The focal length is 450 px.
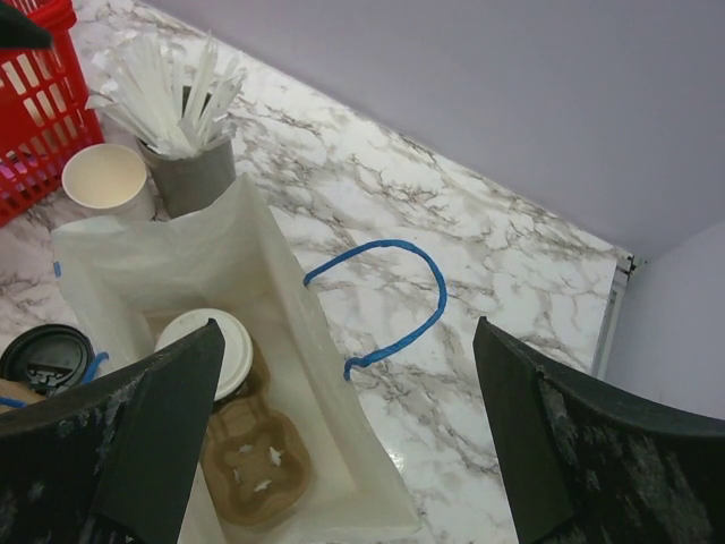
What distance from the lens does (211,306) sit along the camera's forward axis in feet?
1.635

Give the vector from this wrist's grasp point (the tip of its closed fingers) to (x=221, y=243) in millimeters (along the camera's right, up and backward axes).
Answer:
(-120, 47, -241)

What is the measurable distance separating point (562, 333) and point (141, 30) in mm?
838

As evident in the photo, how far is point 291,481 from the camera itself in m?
0.485

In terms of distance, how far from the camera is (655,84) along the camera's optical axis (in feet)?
1.631

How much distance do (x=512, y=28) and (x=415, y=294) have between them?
1.162 feet

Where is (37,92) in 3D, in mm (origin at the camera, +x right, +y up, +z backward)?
(-352, 196, -472)

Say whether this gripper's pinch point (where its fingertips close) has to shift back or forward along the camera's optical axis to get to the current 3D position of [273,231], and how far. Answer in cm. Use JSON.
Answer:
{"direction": "forward", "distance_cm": 21.0}

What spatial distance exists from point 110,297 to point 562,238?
2.115ft

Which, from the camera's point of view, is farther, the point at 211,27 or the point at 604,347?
the point at 211,27

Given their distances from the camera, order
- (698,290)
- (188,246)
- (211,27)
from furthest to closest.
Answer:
1. (211,27)
2. (698,290)
3. (188,246)

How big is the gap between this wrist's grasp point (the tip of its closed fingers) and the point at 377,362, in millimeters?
452

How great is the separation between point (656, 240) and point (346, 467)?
1.903 ft

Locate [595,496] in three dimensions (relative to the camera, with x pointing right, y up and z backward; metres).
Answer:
(0.038, -0.036, -0.072)

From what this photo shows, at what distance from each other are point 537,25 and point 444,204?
27.7 centimetres

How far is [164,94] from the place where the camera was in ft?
1.642

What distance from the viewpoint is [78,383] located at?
51.2cm

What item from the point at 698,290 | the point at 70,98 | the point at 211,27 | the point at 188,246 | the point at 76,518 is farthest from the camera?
the point at 211,27

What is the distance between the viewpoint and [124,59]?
0.453 m

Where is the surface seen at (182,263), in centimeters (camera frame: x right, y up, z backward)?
(-15.9, 0.9, -38.6)

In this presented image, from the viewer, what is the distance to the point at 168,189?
538 millimetres

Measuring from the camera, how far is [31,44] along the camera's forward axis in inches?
9.89

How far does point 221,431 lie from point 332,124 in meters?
0.494

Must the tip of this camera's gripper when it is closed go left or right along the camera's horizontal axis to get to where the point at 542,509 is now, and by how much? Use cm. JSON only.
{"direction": "right", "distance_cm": 4.3}

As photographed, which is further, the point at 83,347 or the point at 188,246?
the point at 83,347

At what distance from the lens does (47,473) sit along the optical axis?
0.067 metres
